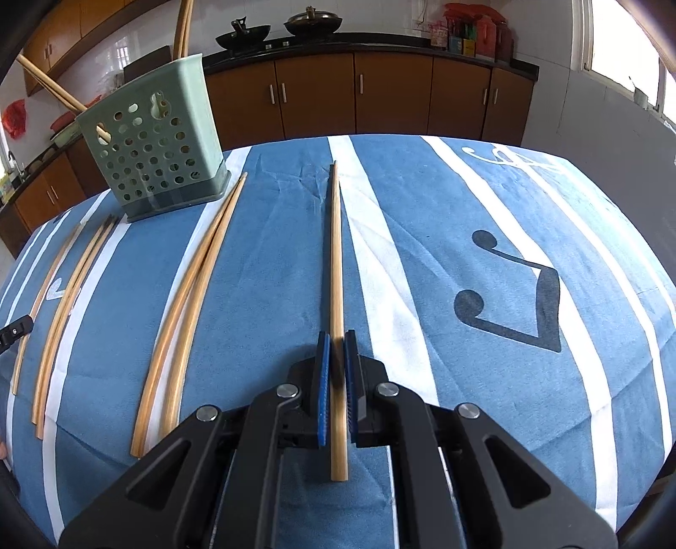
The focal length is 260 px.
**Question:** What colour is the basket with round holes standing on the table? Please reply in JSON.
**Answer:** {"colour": "grey-green"}

**Question:** How much distance separates the camera from the cloth at (x=507, y=273) (cm)? Number only.
**Answer:** 15.5

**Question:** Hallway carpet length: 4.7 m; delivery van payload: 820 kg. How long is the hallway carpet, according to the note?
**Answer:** The hallway carpet is 4.7 m long.

**Question:** Distance of the surface at (x=450, y=195) relative to the cloth at (x=507, y=273) (cm)? Number only.
**Answer:** 9.7

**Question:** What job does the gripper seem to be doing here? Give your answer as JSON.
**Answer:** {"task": "picking up chopsticks from the table, probably to put them in the basket"}

**Question:** Compute the depth of the surface at (x=396, y=243) in camera coordinates. [cm] Number only.
**Answer:** 17.6

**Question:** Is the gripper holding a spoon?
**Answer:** No, it isn't.

